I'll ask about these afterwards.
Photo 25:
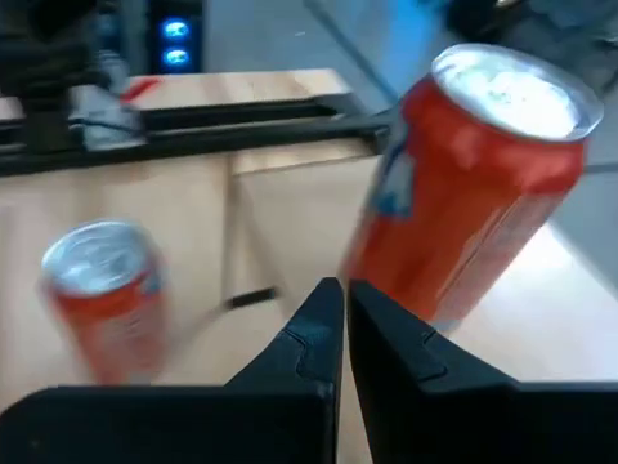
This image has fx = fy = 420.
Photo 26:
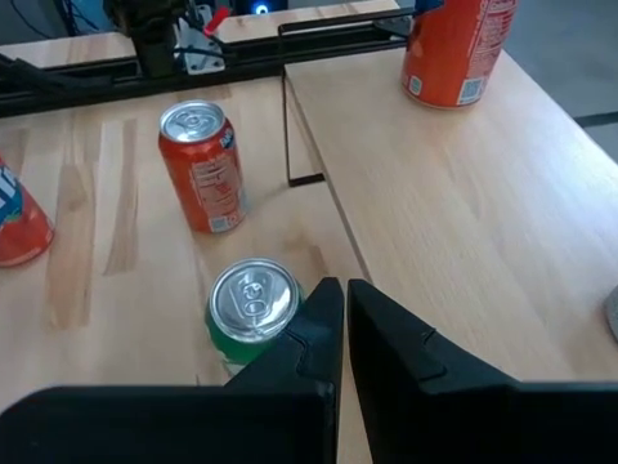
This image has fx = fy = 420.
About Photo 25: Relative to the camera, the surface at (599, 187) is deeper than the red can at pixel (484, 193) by 197.8 centimeters.
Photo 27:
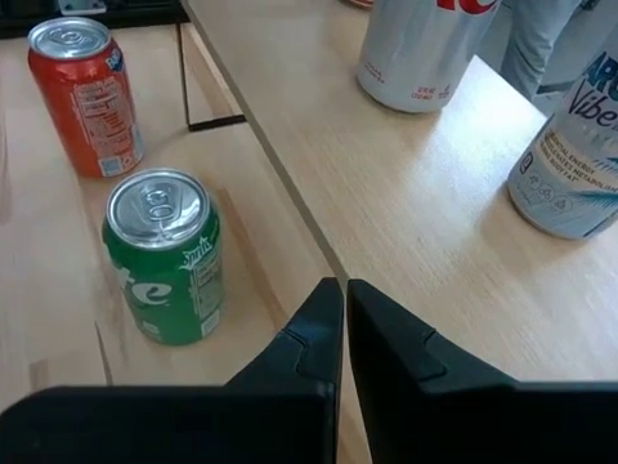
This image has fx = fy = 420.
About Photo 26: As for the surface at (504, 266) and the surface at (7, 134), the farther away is the surface at (7, 134).
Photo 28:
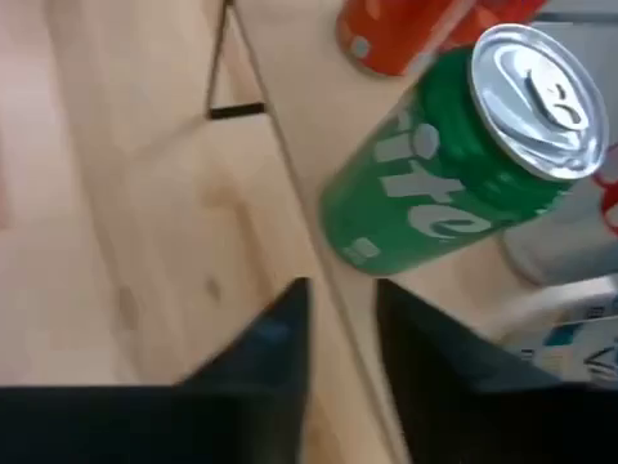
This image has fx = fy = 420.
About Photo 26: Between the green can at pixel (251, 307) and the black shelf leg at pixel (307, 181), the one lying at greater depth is the black shelf leg.
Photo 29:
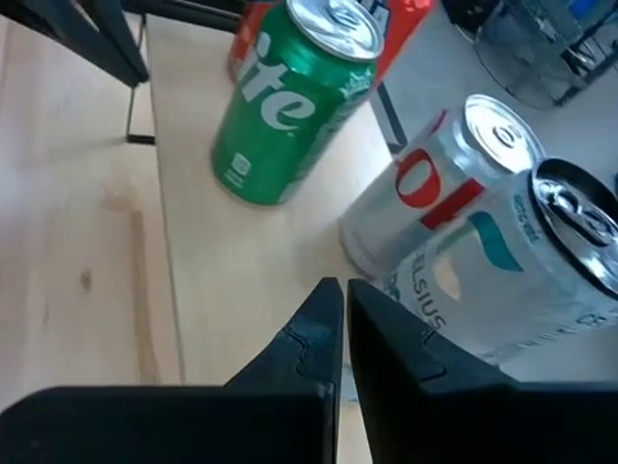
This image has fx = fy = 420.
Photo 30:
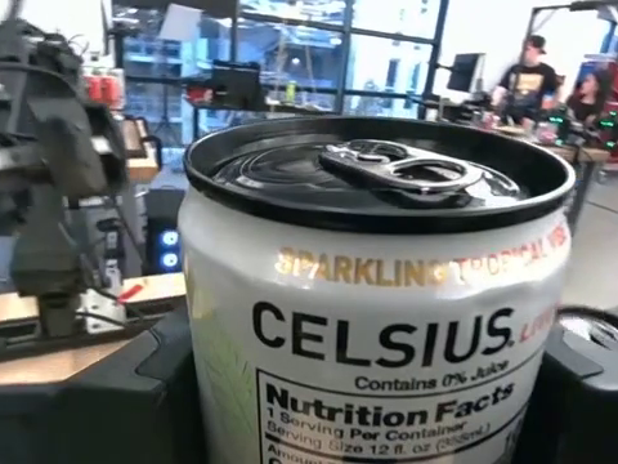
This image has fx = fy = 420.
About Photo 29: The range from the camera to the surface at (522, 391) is 3.6 centimeters.
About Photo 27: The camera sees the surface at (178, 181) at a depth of 23.6 centimeters.
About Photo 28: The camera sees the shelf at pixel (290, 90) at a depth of 24.8 centimeters.
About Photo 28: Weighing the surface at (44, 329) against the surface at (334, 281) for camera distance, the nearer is the surface at (334, 281).
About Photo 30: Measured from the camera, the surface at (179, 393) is 7.5 centimeters away.
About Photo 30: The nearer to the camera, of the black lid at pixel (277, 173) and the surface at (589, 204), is the black lid at pixel (277, 173).
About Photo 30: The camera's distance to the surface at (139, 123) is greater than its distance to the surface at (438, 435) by 208.4 centimeters.
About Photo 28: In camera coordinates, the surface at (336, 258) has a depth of 22.6 centimeters.
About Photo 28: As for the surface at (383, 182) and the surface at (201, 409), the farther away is the surface at (383, 182).
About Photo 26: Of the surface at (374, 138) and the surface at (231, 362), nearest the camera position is the surface at (231, 362).
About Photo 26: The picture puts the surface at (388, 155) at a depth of 28.9 centimeters.
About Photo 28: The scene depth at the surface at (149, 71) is 38.3 centimeters.
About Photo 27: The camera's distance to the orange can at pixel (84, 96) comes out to 30.6 centimeters.
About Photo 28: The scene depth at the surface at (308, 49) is 26.0 centimeters.
